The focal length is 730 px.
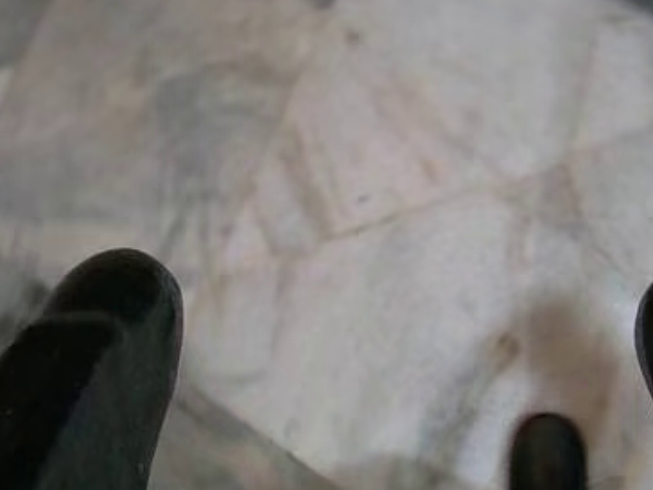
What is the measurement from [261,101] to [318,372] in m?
0.290

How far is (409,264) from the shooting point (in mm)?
701

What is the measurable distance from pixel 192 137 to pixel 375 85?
0.666ft

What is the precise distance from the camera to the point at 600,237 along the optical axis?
66.3 centimetres

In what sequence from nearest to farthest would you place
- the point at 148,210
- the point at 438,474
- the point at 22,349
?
the point at 22,349
the point at 438,474
the point at 148,210

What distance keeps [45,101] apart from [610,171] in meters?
0.620

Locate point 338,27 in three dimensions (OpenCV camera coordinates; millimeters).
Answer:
(14, -230, 778)

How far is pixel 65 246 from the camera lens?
807mm

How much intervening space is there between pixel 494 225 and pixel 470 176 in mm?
54

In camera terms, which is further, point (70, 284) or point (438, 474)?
point (438, 474)

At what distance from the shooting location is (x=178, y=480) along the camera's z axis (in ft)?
2.357

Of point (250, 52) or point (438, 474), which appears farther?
point (250, 52)

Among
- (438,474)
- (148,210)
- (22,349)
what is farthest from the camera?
(148,210)

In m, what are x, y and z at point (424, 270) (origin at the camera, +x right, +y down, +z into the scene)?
(0.094, 0.024, 0.697)

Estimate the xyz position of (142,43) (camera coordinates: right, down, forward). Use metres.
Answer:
(-0.205, -0.226, 0.837)

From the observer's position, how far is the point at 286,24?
79.5 centimetres

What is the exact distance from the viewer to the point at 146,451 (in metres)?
0.090

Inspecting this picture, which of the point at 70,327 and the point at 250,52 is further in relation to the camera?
the point at 250,52

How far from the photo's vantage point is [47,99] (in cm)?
85.4

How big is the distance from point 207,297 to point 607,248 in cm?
39.0

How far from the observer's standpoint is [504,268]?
2.227 feet

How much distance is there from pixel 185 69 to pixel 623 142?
1.526 feet

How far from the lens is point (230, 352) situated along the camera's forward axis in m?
0.729
